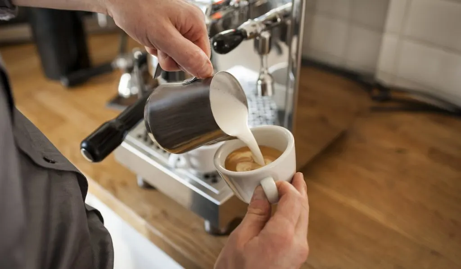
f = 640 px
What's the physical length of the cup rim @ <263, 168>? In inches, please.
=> I'd say 3.5 inches.
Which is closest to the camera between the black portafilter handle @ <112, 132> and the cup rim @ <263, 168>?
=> The cup rim.
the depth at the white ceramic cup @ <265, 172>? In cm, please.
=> Estimated at 65.6 centimetres.
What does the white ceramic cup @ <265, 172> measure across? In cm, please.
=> About 8.3 centimetres, judging by the image.
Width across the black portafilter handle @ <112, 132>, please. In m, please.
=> 0.031 metres
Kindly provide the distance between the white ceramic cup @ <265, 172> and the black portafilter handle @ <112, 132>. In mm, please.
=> Around 204 millimetres.
